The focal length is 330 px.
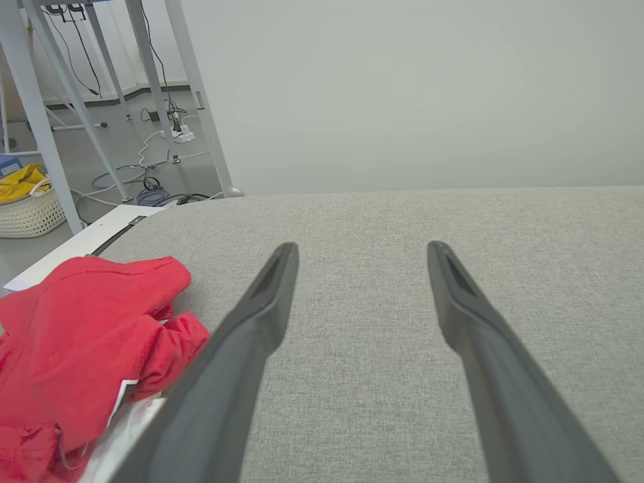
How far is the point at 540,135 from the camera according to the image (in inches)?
23.06

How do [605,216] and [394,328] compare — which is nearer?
[394,328]

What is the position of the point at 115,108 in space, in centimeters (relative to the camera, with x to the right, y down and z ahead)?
(-153.0, -98.9, 248.8)

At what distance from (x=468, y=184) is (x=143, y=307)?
63.3 centimetres

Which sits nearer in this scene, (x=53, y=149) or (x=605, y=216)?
(x=605, y=216)

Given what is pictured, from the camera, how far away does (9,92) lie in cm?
190.1

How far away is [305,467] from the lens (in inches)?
7.87

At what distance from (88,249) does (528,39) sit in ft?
3.158

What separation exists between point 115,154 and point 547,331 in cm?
204.0

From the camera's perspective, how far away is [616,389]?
20.1cm

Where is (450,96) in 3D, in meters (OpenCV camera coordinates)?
(0.234, -0.264, 0.571)

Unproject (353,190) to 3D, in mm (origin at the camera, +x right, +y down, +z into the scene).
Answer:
(70, -114, 724)

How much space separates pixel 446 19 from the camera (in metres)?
0.498

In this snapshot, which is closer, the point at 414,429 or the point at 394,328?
the point at 414,429

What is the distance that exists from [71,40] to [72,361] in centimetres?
291.6

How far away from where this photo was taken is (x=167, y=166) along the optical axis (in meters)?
1.611

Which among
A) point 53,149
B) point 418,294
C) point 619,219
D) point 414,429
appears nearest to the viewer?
point 414,429

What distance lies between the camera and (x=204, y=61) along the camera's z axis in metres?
0.605

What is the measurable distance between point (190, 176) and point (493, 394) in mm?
1578

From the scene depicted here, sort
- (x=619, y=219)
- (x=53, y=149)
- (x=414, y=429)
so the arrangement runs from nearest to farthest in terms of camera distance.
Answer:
(x=414, y=429) < (x=619, y=219) < (x=53, y=149)

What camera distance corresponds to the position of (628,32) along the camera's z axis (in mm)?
461

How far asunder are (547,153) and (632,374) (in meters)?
0.533

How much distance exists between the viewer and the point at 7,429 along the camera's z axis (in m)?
0.215
